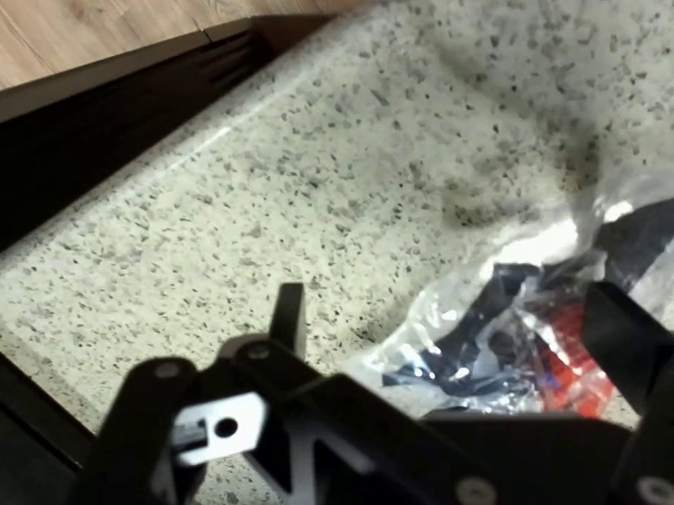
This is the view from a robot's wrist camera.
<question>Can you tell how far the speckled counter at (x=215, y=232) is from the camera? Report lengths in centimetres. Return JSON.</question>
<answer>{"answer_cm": 25.3}</answer>
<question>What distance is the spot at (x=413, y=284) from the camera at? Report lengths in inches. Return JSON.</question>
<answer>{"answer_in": 10.1}</answer>
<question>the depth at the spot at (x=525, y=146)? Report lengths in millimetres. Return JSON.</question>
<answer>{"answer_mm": 219}</answer>
